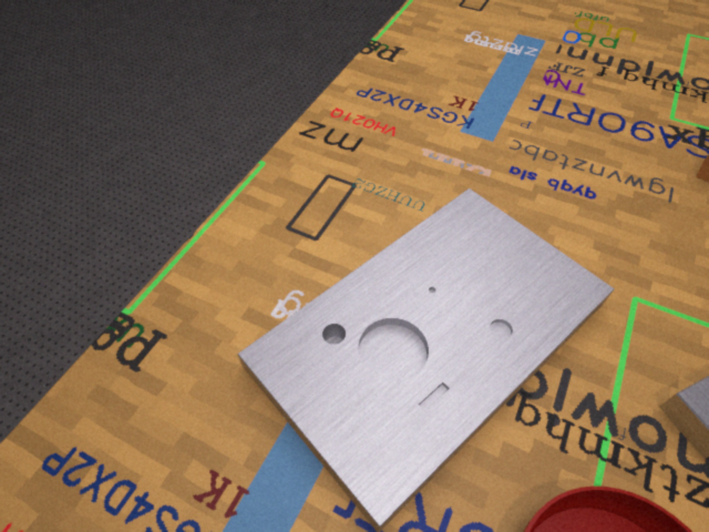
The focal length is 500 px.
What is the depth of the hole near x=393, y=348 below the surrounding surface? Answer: 0.9 cm
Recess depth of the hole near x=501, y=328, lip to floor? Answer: 0.4 cm
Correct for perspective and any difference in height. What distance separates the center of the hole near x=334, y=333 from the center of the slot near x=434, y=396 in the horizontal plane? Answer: 7.2 cm
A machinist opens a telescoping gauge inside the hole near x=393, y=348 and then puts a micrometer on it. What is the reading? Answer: 4.4 cm
